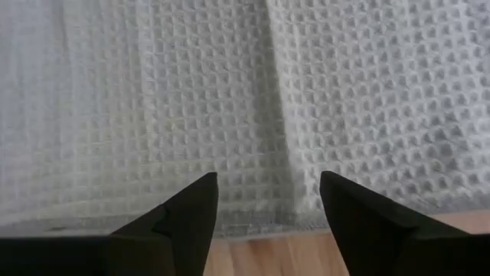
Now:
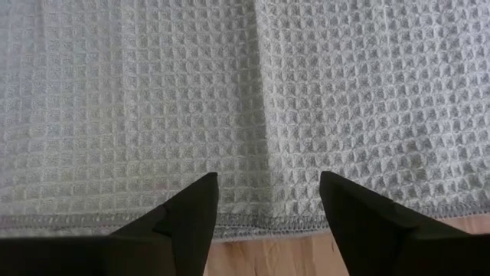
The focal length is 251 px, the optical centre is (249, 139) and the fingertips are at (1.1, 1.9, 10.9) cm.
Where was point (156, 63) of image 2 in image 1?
[173, 66]
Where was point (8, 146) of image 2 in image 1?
[43, 155]
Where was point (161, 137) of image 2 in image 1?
[182, 139]
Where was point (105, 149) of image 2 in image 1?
[129, 153]
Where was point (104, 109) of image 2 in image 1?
[126, 115]
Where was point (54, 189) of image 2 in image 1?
[86, 193]
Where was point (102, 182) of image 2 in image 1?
[129, 184]
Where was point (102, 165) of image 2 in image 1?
[128, 168]
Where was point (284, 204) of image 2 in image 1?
[307, 199]
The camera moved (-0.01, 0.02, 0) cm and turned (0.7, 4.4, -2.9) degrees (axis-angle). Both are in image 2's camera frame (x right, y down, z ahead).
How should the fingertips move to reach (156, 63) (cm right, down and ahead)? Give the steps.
Match in image 1: (173, 66)
Lens distortion: small
Without the rotation = (173, 66) rotated by (-0.7, -4.4, 2.9) degrees = (156, 63)
Shift in x = 156 - 156 = 0 px, too small to triangulate
Depth: about 13.3 cm
Right of the camera = (x - centre x) * depth / focal length = (156 - 249) * 13.3 / 251 = -4.9 cm
Down from the camera = (y - centre y) * depth / focal length = (63 - 139) * 13.3 / 251 = -4.0 cm
From the fingertips = (right, down, depth) - fingertips = (-4.9, -4.0, 13.3) - (1.1, 1.9, 10.9) = (-6.0, -5.9, 2.4) cm
Between the fingers? no
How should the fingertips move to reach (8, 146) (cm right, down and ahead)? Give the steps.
Match in image 1: (43, 155)
Lens distortion: small
Without the rotation = (43, 155) rotated by (-0.7, -4.4, 2.9) degrees = (8, 148)
Shift in y = 148 - 146 = 2 px, too small to triangulate
Depth: about 12.5 cm
Right of the camera: about -12.2 cm
Down from the camera: about 0.4 cm
From the fingertips = (right, down, depth) - fingertips = (-12.2, 0.4, 12.5) - (1.1, 1.9, 10.9) = (-13.3, -1.5, 1.6) cm
Between the fingers? no
